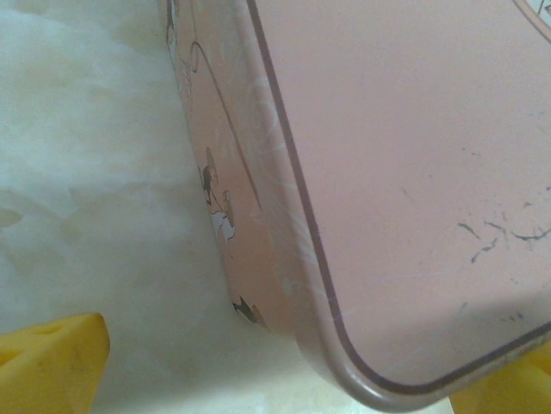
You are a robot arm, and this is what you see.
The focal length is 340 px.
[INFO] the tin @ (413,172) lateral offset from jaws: Right 25 mm.
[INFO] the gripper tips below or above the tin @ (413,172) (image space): Below.
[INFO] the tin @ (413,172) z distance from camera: 60 mm.
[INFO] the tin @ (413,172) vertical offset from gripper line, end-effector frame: Up 52 mm.
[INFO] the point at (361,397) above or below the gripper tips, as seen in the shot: Below.
